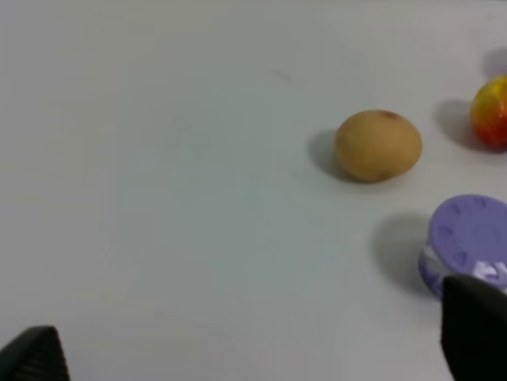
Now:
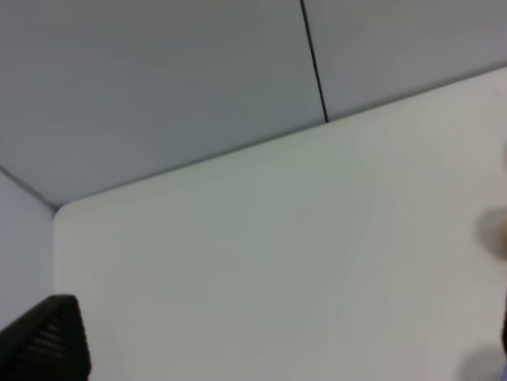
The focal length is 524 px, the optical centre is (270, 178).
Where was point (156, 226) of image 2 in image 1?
[112, 15]
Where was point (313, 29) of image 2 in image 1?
out of view
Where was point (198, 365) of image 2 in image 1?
[102, 133]
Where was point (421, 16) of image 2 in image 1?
out of view
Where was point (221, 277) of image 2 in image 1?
[164, 72]
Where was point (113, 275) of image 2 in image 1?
[45, 38]
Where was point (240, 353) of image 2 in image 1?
[156, 137]
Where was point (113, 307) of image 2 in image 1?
[31, 62]
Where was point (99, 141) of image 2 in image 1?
out of view
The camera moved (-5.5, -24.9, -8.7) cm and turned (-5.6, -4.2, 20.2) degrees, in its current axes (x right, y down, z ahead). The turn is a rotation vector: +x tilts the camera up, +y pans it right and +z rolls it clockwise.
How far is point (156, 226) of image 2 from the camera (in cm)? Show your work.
In image 1: (112, 15)
Lens distortion: small
Without the rotation = (112, 15) rotated by (5.6, 4.2, -20.2) degrees = (93, 22)
Disparity in y = 22 − 226 = -204 px
Pixels from centre = 22 − 178 = -156 px
Depth = (focal length × move down − pixels from centre × move ahead) / disparity = (524 × (-24.9) − (-156) × (-8.7)) / (-204) = (-13047.6 − 1357.2) / (-204) = -14404.8 / (-204) = 70.6 cm
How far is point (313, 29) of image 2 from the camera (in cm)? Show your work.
In image 1: out of view, so can't triangulate
Estimated depth ≈ 59.4 cm
